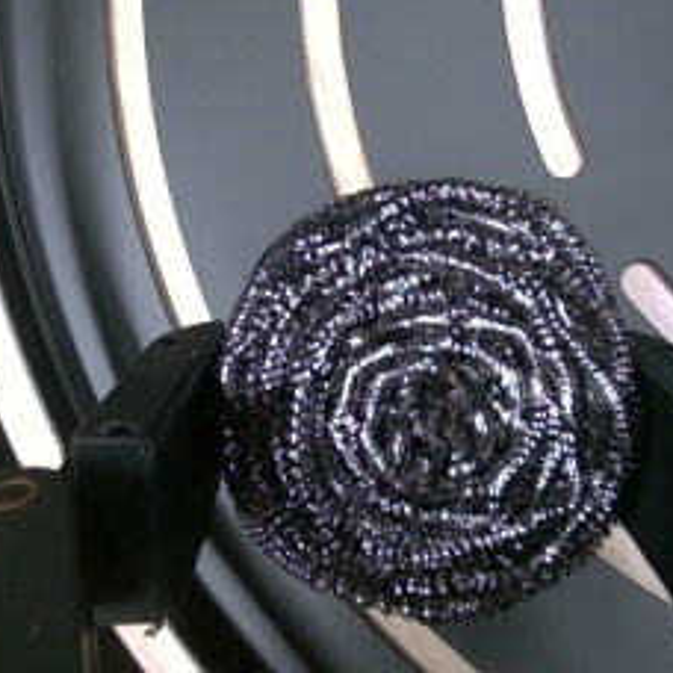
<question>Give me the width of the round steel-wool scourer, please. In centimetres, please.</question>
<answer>4.6 centimetres</answer>
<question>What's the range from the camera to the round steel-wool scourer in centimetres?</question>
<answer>6.8 centimetres</answer>
